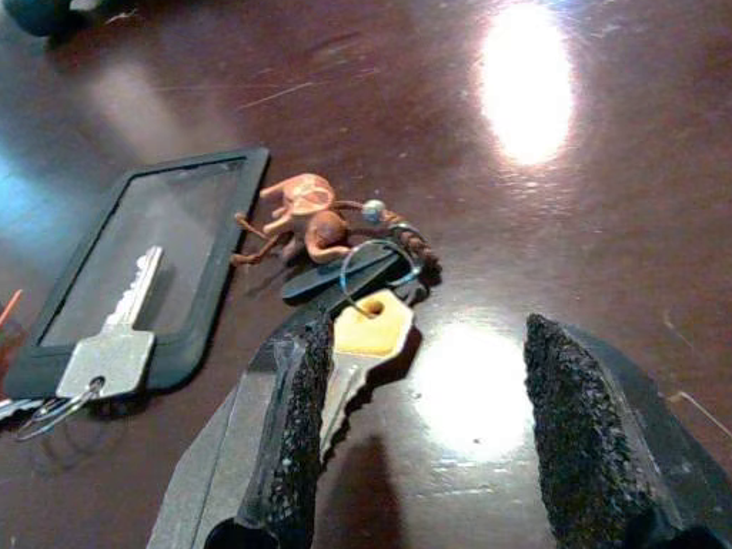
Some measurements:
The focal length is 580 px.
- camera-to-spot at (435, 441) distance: 12.2 centimeters.
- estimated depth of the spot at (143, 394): 15.5 centimeters.
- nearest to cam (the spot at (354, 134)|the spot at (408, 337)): The spot at (408, 337).
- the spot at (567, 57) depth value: 19.7 centimeters.
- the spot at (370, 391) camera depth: 13.5 centimeters.
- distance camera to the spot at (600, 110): 17.3 centimeters.
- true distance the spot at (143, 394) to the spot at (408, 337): 7.4 centimeters.
